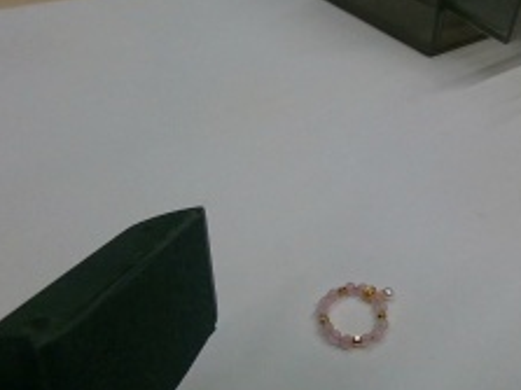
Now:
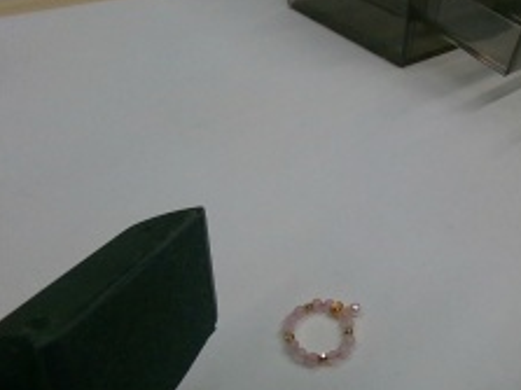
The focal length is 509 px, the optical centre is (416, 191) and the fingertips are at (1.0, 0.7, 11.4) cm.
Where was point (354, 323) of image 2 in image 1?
[387, 306]
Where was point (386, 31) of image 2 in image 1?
[416, 21]
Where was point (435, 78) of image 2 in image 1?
[464, 68]
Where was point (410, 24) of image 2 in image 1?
[440, 14]
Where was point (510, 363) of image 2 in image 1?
out of view
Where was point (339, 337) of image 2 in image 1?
[373, 320]
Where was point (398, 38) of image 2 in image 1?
[427, 28]
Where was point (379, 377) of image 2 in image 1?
[412, 360]
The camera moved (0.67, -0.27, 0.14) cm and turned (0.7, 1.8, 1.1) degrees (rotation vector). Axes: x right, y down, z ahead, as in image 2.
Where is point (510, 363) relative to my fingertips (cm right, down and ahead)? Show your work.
Same point in image 1: out of view, so can't triangulate
Estimated depth ≈ 19.0 cm
Right of the camera = (x − centre x) × depth / focal length = (510 − 416) × 19.0 / 509 = 3.5 cm
Down from the camera = (y − centre y) × depth / focal length = (363 − 191) × 19.0 / 509 = 6.4 cm
Offset = (right, down, depth) − fingertips = (3.5, 6.4, 19.0) − (1.0, 0.7, 11.4) = (2.5, 5.7, 7.6) cm
Between the fingers? no
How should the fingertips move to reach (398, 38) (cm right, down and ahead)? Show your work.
Same point in image 1: (427, 28)
Lens distortion: small
With the camera's turn undone = (427, 28) rotated by (-0.7, -1.8, -1.1) degrees = (408, 35)
Shift in x = 408 − 398 = 10 px
Pixels from centre = 408 − 416 = -8 px
Depth = (focal length × move right − pixels from centre × move ahead) / shift = (509 × 0.67 − (-8) × 0.14) / 10 = (341.03 − (-1.12)) / 10 = 342.15 / 10 = 34.2 cm
Right of the camera = (x − centre x) × depth / focal length = (398 − 416) × 34.2 / 509 = -1.2 cm
Down from the camera = (y − centre y) × depth / focal length = (38 − 191) × 34.2 / 509 = -10.3 cm
Offset = (right, down, depth) − fingertips = (-1.2, -10.3, 34.2) − (1.0, 0.7, 11.4) = (-2.2, -11.0, 22.8) cm
Between the fingers? no
